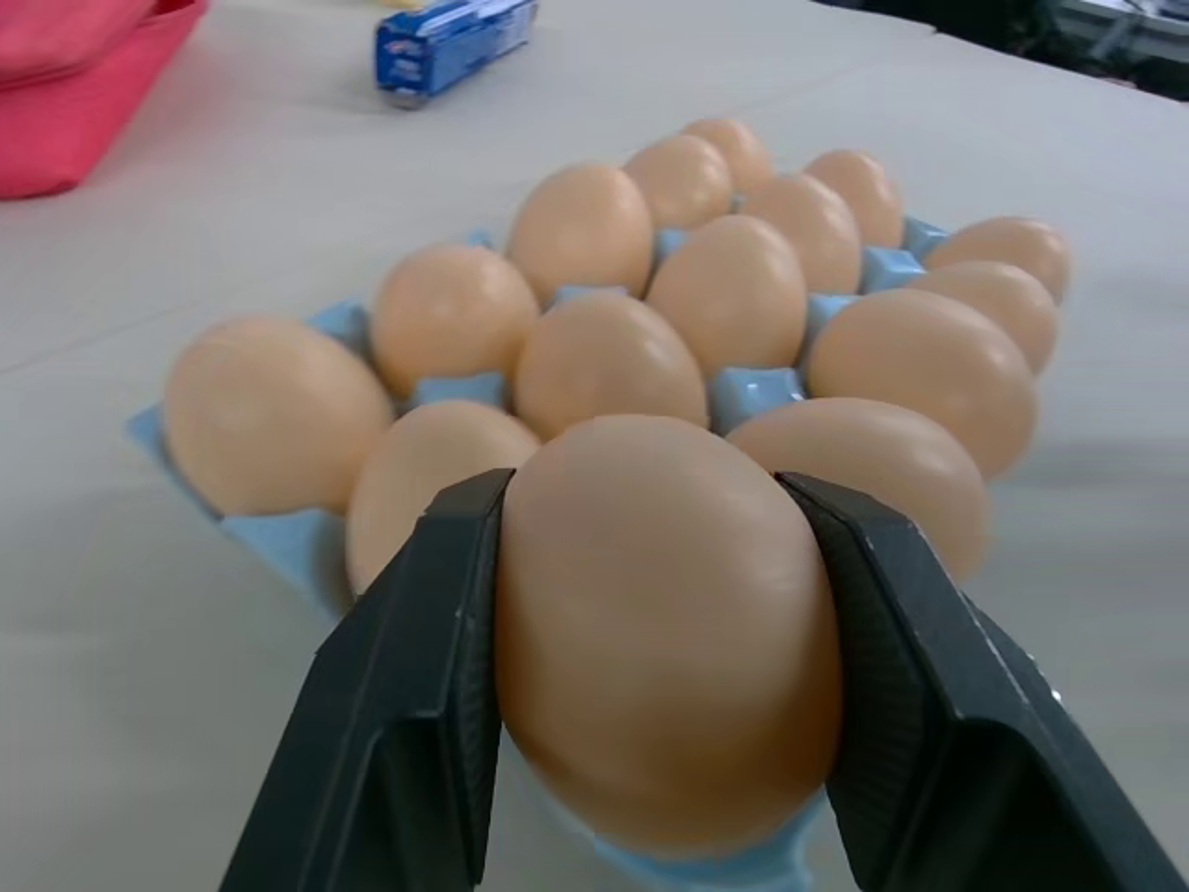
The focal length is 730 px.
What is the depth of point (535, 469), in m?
0.09
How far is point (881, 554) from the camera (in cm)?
7.2
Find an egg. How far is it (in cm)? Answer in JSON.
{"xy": [274, 413], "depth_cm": 12.9}
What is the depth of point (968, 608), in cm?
6.7
